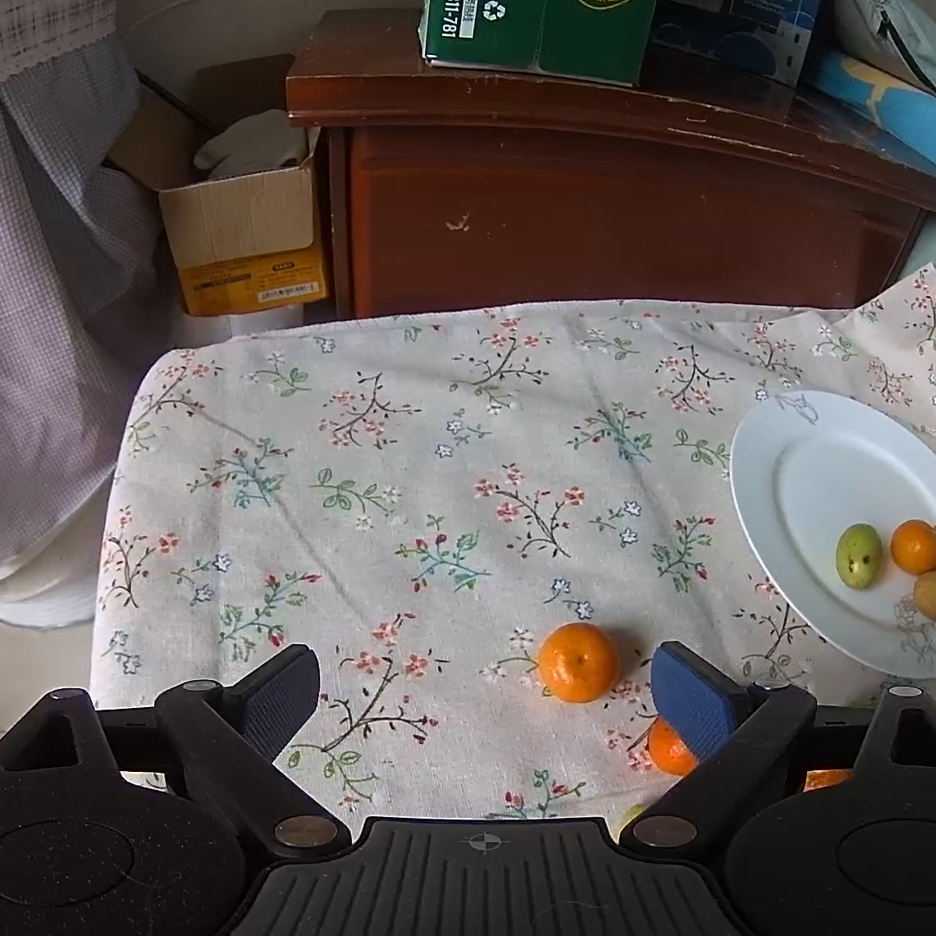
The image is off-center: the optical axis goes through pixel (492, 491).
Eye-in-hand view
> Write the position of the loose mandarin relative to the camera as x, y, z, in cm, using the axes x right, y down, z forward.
(3.6, 6.2, 23.5)
